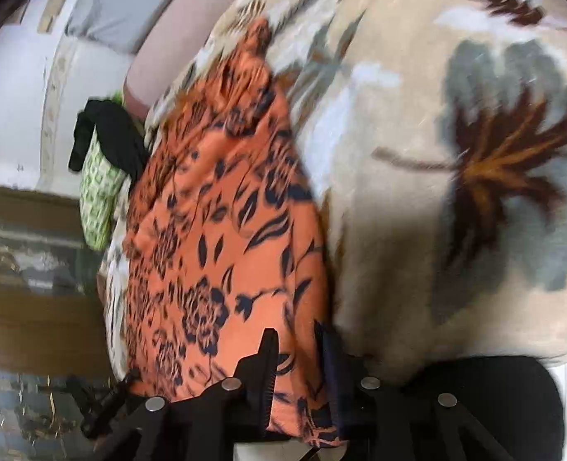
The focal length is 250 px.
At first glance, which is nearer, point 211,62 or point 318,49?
point 318,49

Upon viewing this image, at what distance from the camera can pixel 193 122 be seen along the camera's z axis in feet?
1.18

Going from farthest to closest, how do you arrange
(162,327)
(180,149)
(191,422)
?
1. (180,149)
2. (162,327)
3. (191,422)

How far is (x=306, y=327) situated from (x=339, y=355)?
0.03 m

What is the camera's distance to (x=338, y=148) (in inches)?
5.89

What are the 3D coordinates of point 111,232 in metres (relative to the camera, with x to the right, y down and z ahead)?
(-0.675, -0.017, 0.837)

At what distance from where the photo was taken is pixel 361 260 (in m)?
0.12

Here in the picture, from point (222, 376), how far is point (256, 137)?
207 millimetres

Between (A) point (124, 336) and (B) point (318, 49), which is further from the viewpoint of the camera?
(A) point (124, 336)

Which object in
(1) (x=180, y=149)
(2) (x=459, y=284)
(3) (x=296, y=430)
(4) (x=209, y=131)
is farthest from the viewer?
(1) (x=180, y=149)

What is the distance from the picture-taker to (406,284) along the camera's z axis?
0.342 ft

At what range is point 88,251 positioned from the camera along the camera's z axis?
3.795ft

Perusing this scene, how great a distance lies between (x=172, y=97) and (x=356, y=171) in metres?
0.61

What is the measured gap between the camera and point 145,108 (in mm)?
644

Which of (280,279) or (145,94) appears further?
(145,94)

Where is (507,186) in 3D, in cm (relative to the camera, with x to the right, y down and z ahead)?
(9.1, -2.3, 7.4)

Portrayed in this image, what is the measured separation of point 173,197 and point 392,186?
255mm

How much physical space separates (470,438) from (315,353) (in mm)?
84

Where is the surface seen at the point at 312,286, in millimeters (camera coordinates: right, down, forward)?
(15, 29, 127)

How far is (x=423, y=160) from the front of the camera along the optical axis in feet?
0.35

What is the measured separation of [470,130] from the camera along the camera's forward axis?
0.09 metres

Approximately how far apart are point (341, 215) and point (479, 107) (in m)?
0.10

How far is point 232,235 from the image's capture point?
0.20 m
